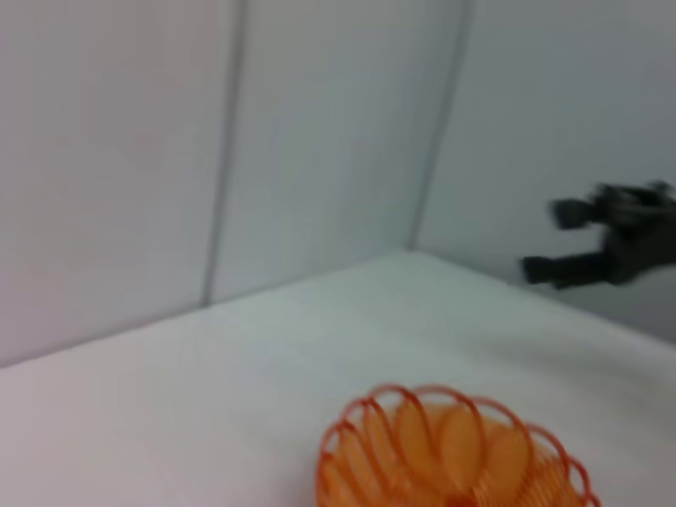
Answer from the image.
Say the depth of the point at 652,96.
71.2 centimetres.
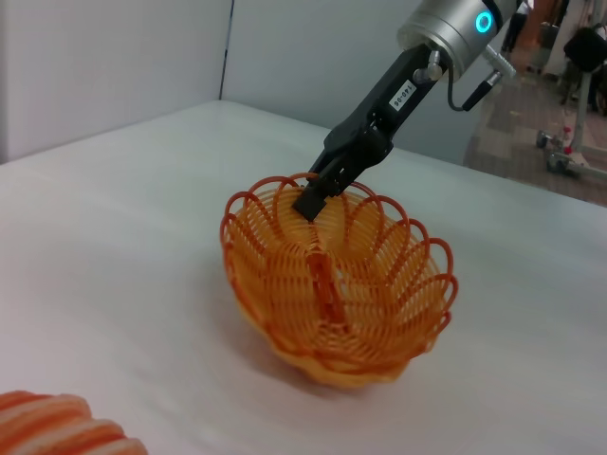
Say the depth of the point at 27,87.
48.3 centimetres.
